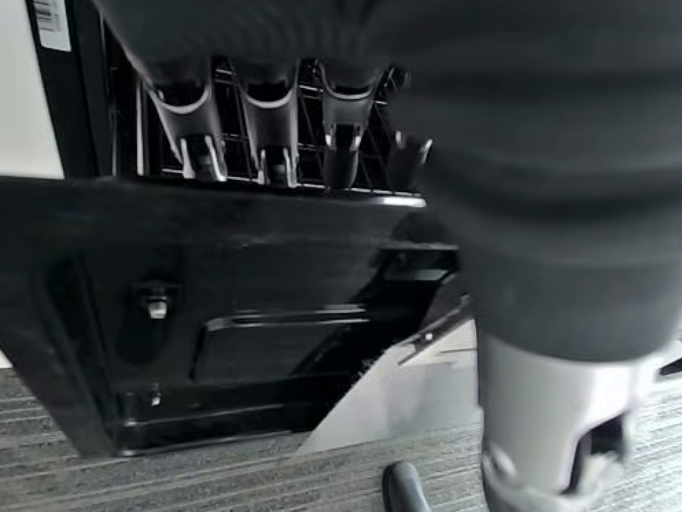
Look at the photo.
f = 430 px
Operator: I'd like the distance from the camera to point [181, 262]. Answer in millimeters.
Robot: About 116 mm
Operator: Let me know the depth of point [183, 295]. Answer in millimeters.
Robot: About 130 mm
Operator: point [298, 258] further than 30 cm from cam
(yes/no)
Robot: No
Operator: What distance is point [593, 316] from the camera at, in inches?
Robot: About 2.5 in
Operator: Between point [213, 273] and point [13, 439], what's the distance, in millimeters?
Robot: About 654 mm
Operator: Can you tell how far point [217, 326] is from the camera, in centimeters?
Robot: About 15.2 cm
